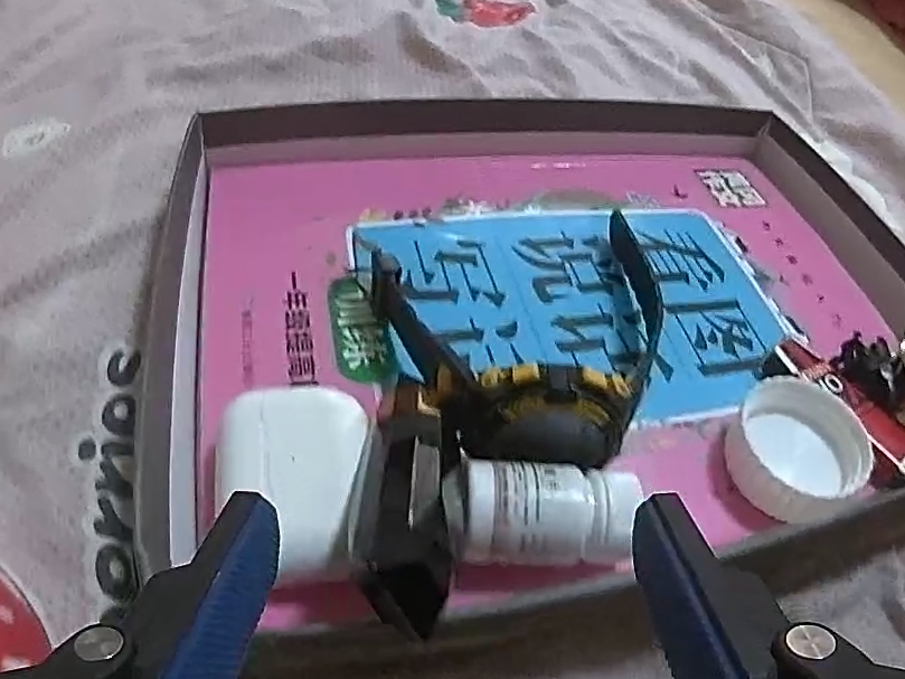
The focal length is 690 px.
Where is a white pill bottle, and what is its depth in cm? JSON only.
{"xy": [541, 510], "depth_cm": 16.8}
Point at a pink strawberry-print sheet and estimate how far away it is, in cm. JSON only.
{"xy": [27, 96], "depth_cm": 31.5}
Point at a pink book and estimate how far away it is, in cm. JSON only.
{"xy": [273, 275], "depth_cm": 25.3}
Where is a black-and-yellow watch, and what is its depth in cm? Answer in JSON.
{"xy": [541, 393], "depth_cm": 17.6}
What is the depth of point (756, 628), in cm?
7.7
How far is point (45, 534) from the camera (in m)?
0.168
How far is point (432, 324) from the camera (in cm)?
24.4
